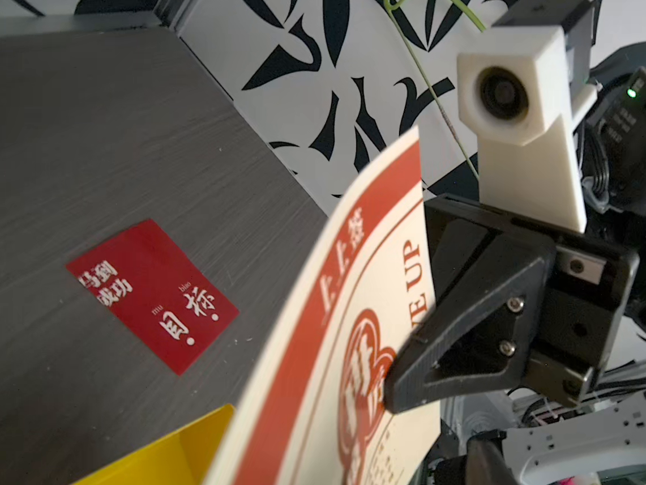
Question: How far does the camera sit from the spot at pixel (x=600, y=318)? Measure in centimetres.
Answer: 13.7 cm.

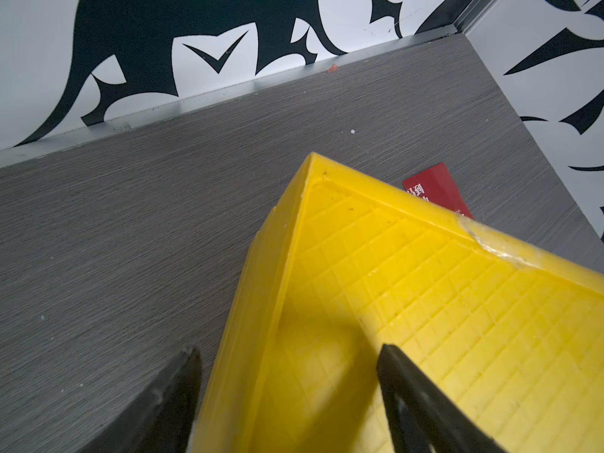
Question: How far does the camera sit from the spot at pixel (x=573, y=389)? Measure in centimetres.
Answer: 13.1 cm.

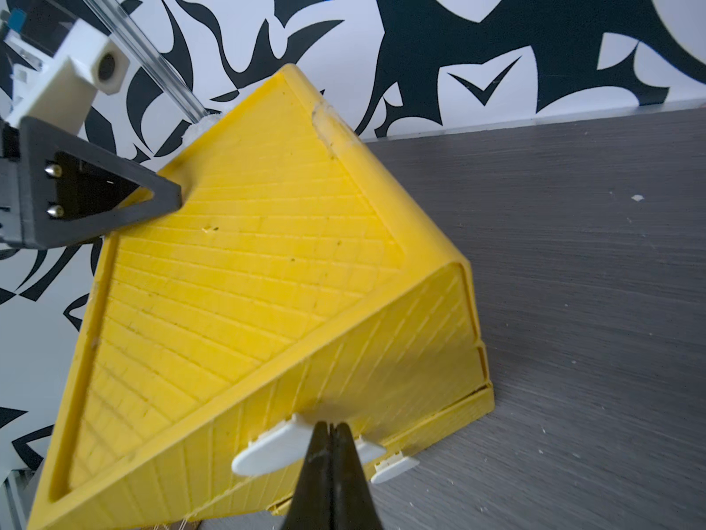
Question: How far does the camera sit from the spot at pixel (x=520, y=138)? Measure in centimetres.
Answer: 38.0 cm.

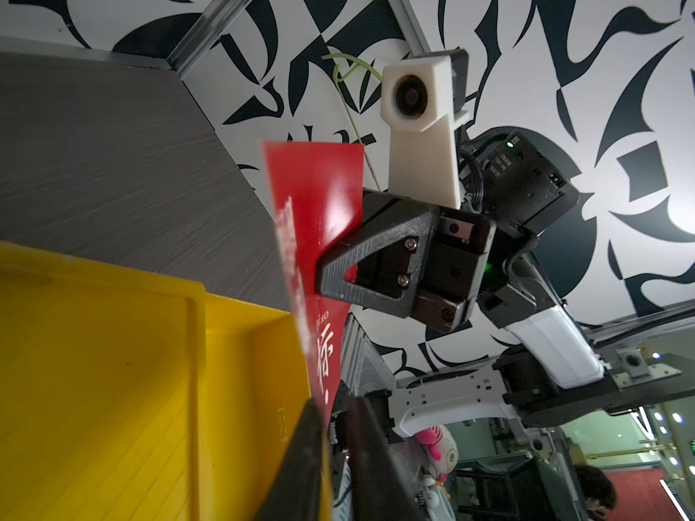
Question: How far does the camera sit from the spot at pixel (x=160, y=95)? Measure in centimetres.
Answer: 53.7 cm.

